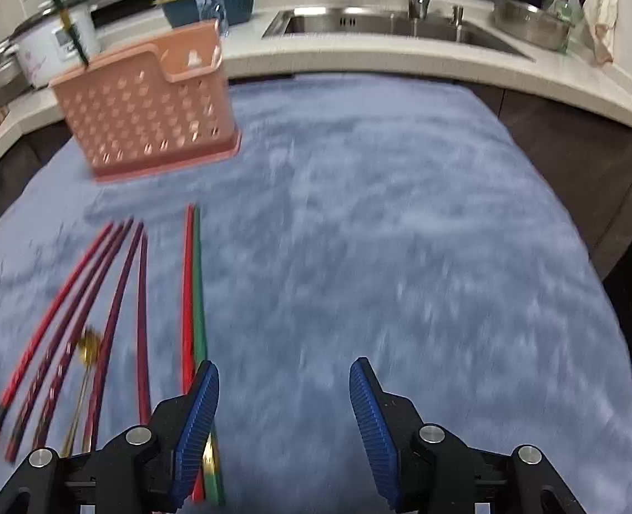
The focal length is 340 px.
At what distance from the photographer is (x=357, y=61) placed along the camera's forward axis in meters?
0.49

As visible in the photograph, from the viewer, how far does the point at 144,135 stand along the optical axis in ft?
1.02

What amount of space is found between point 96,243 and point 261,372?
0.21m

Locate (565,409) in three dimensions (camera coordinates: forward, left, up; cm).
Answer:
(15.4, -15.7, -8.8)

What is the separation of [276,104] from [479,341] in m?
0.38

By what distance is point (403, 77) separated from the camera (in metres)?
0.50

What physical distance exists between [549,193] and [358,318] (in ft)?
0.84

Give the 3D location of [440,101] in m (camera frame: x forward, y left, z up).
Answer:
(0.424, -0.176, 0.217)

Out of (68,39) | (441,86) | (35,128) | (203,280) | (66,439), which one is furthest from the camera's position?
(68,39)

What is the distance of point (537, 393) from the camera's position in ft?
0.54

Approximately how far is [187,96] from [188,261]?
6.64 inches

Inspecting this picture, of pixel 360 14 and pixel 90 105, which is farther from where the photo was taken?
pixel 360 14

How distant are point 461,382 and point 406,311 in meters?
0.06

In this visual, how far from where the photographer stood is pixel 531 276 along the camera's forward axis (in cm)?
22.0

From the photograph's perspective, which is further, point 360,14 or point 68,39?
point 360,14

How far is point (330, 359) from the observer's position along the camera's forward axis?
193 millimetres

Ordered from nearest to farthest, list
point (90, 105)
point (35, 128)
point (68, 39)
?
point (90, 105)
point (35, 128)
point (68, 39)

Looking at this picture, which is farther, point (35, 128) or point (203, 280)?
point (35, 128)

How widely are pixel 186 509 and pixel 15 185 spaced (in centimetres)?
77.8

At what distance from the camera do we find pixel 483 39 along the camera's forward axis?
0.70 m

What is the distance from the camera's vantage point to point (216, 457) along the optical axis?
157mm

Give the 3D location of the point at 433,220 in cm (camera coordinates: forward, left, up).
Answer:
(25.8, -9.2, 2.9)

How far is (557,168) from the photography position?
62.2cm
